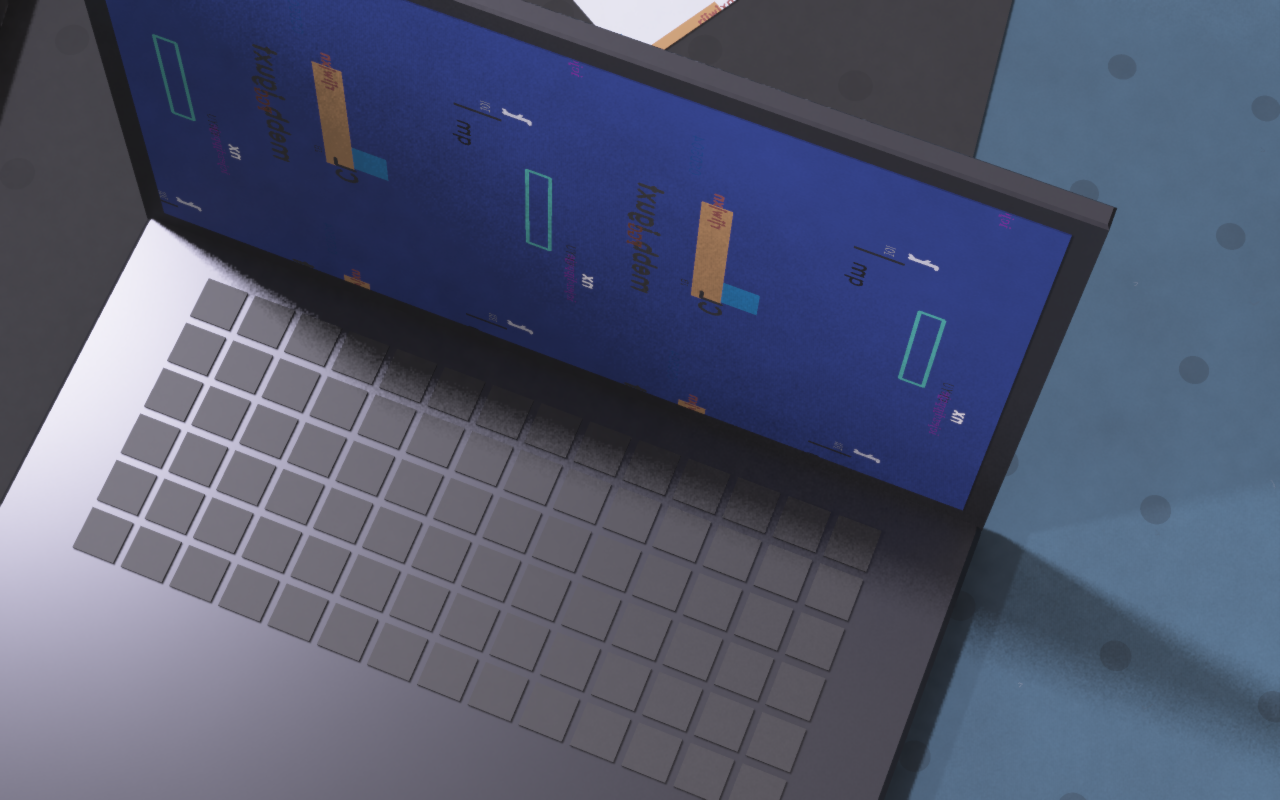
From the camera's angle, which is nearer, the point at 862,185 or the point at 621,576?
the point at 862,185

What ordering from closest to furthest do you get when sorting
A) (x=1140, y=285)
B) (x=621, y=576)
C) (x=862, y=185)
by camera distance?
1. (x=862, y=185)
2. (x=621, y=576)
3. (x=1140, y=285)

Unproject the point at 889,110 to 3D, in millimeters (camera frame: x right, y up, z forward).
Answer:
(96, 111, 868)

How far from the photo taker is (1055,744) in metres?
0.785

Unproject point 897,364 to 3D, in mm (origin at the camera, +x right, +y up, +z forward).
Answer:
(82, 11, 724)

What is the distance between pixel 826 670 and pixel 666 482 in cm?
8.7

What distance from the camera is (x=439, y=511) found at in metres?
0.801

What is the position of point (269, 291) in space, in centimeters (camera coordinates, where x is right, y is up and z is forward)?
(-13.6, 4.0, 83.2)

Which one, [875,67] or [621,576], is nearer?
[621,576]

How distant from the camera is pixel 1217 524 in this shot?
0.812 meters

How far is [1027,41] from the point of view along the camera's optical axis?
0.880 metres

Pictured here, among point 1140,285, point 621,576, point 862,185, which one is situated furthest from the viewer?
point 1140,285

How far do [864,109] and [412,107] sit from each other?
0.747 feet

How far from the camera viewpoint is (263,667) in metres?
0.783

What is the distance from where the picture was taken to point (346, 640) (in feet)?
2.576

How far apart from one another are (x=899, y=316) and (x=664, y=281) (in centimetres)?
8.2

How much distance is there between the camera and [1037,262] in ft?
2.120

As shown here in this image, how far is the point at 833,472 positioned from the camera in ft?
2.643

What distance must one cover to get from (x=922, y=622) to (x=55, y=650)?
0.301 m

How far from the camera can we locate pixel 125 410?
2.680ft

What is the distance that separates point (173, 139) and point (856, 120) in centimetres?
26.8

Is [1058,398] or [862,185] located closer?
[862,185]

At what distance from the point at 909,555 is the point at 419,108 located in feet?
0.776
